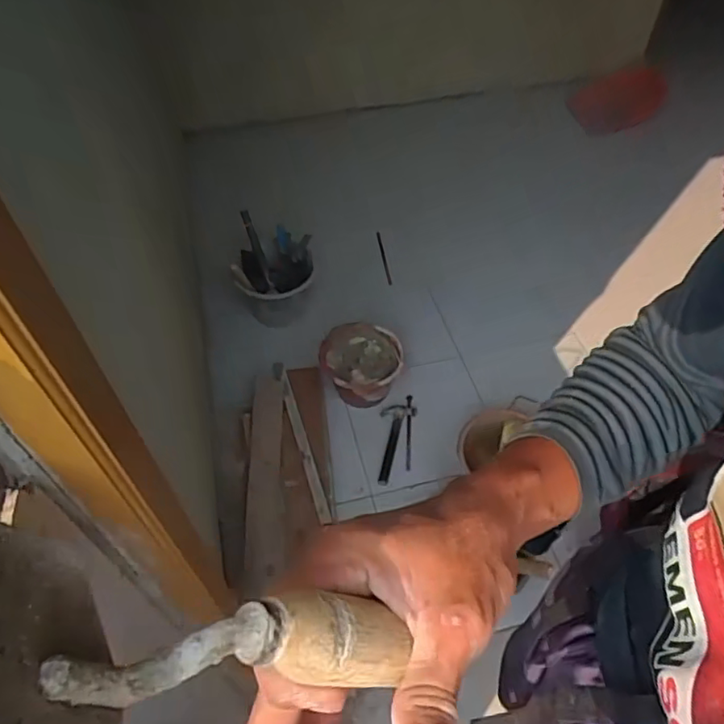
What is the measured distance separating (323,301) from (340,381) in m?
0.415

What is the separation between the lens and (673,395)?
0.374 m

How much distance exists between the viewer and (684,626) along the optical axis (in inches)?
13.80

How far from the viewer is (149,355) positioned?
5.862 ft

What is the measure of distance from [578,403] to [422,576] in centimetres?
17.5

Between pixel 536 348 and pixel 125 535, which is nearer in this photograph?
pixel 125 535

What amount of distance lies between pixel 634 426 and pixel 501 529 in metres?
0.159

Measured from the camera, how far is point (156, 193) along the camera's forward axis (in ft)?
5.028

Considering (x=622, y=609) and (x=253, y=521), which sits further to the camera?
(x=253, y=521)

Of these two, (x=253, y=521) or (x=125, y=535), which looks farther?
(x=253, y=521)

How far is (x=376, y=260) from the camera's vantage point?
1917mm

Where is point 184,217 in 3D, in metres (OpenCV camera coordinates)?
(-0.513, -0.418, 1.645)

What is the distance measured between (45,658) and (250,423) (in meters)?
1.505

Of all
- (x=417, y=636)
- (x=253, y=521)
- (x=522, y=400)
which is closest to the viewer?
(x=417, y=636)

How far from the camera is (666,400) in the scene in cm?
37.4

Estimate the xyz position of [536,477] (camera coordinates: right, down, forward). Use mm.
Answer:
(91, 60, 297)

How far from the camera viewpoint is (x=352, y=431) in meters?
1.662

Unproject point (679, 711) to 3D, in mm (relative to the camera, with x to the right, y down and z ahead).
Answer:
(176, 194, 316)

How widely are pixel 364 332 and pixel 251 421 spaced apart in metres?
0.423

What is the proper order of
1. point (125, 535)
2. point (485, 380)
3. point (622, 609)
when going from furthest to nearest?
point (485, 380) → point (125, 535) → point (622, 609)

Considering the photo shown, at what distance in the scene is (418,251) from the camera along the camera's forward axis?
1.932 metres

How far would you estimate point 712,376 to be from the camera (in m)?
0.362

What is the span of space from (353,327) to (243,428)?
430 mm
